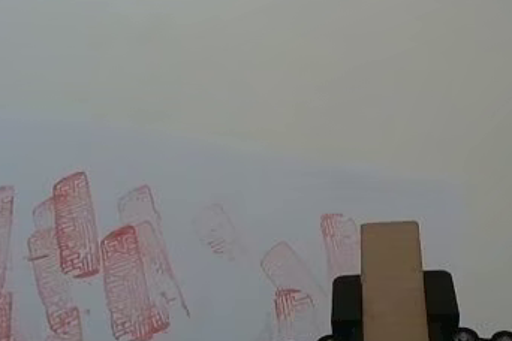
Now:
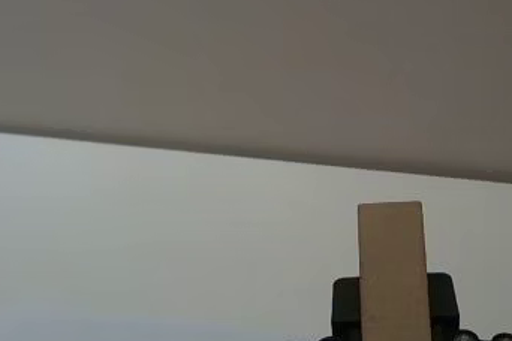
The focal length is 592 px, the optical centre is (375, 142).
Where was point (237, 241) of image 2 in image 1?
[263, 29]
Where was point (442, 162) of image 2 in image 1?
out of view
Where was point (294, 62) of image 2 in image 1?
out of view
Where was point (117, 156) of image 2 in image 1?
out of view
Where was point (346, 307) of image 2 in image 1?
on the gripper
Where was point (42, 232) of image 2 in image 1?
out of view
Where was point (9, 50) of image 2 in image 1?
out of view
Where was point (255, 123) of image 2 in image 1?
out of view
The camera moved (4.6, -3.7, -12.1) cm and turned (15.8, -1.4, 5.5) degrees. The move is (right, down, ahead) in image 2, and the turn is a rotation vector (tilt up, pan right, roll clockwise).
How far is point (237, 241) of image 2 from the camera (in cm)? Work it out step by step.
In image 1: (263, 29)
Lens distortion: small
Without the rotation = (263, 29) rotated by (-15.8, 1.4, -5.5) degrees = (277, 204)
Parallax in x = 277 − 237 = 40 px
Pixels from centre = 277 − 375 = -98 px
Depth = (focal length × move right − pixels from centre × move ahead) ÷ parallax = (592 × 4.6 − (-98) × (-12.1)) ÷ 40 = (2723.2 − 1185.8) ÷ 40 = 1537.4 ÷ 40 = 38.4 cm
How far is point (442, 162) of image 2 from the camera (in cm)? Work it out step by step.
In image 1: out of view, so can't triangulate
Estimated depth ≈ 43.5 cm
